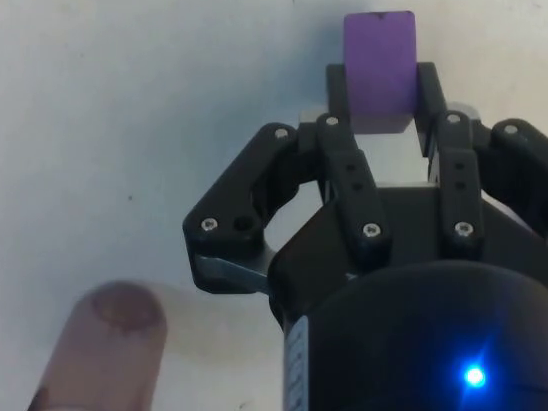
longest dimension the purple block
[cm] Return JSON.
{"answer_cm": 3.9}
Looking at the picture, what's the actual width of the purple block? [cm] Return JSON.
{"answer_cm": 2.5}
